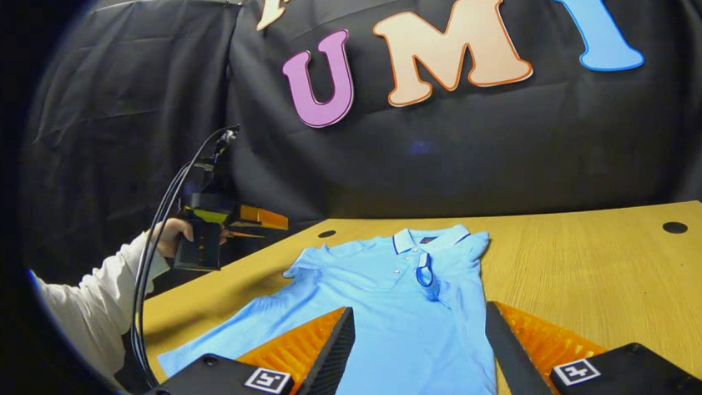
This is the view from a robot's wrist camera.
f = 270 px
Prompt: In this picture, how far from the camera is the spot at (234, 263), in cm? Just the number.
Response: 64.2

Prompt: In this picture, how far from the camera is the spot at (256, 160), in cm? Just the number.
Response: 100.5

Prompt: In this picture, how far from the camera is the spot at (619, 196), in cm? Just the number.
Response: 36.2

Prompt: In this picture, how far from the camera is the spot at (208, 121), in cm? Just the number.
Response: 94.3

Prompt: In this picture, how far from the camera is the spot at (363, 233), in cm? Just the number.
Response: 70.1

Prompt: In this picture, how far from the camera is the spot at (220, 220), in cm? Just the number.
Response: 35.5

